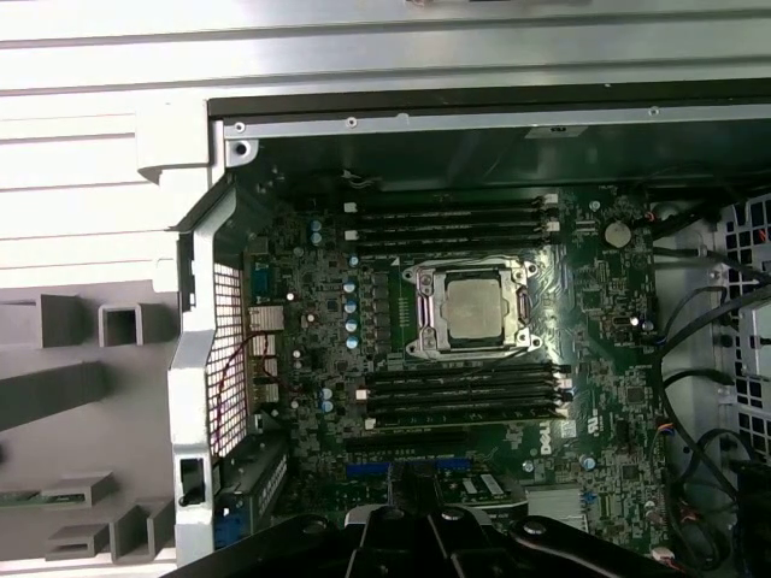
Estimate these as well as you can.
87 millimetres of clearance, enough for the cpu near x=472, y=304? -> Yes
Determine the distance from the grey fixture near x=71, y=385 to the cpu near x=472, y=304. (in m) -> Around 0.29 metres
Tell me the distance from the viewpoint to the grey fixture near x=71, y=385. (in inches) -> Around 13 inches
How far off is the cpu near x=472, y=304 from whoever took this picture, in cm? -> Around 35 centimetres
